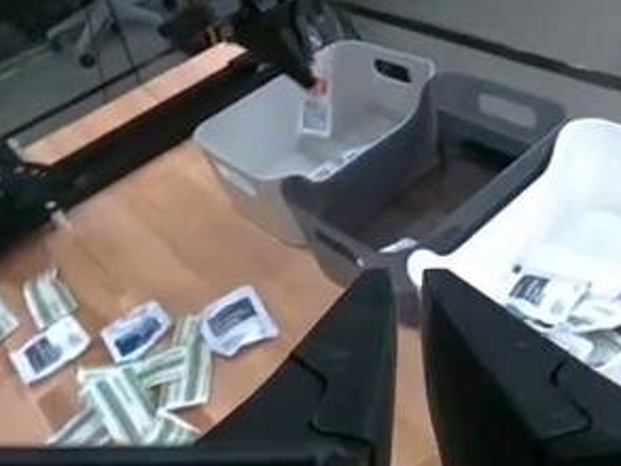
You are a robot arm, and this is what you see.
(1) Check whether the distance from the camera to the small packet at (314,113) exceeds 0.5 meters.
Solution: Yes.
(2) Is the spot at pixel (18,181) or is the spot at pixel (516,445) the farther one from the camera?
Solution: The spot at pixel (18,181).
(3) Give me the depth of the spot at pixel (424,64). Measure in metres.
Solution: 0.594 meters.
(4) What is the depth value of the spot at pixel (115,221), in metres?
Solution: 0.682 meters.
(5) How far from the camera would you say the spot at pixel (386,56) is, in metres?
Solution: 0.640 meters.
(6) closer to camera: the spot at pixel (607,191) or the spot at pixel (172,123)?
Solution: The spot at pixel (607,191).
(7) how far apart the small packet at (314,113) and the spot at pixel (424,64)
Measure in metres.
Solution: 0.136 meters.
